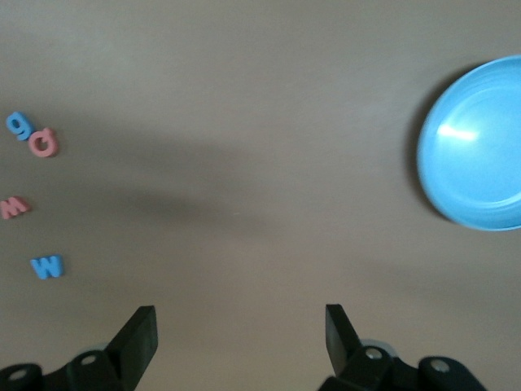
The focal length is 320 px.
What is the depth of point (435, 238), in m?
0.408
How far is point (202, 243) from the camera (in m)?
0.426
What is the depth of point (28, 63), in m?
0.385
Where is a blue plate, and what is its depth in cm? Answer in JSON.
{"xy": [469, 146], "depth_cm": 37.3}
